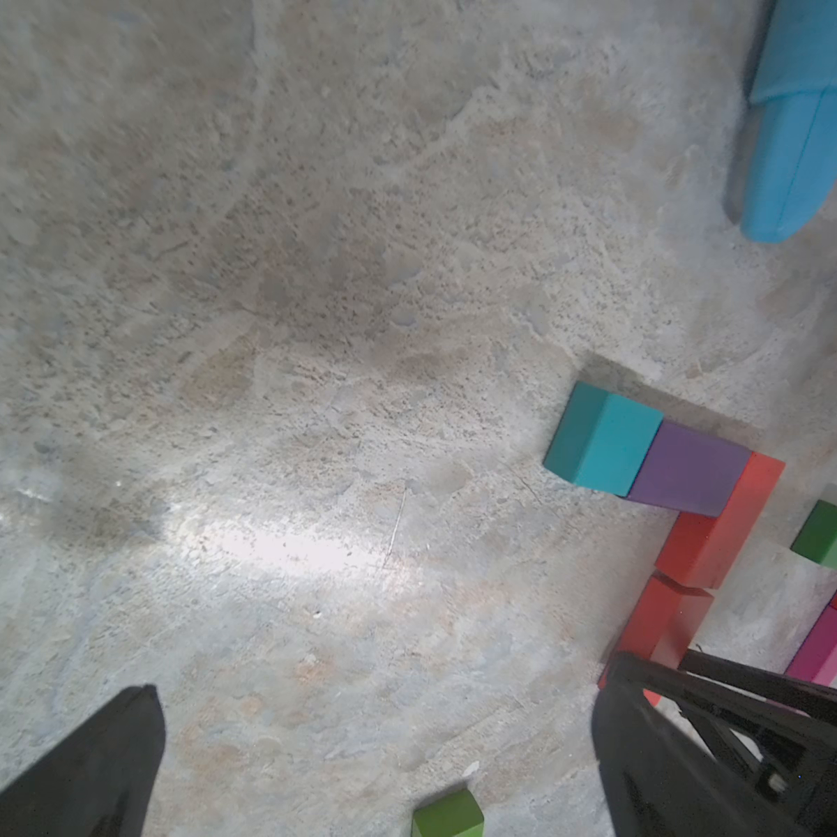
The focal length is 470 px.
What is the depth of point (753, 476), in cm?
18.9
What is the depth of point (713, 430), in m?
0.194
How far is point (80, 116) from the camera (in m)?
0.086
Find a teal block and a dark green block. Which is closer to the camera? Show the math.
Teal block: pixel (601, 437), depth ≈ 14.8 cm
Dark green block: pixel (828, 531), depth ≈ 24.4 cm
Comparison: 14.8 < 24.4
Closer to the camera: teal block
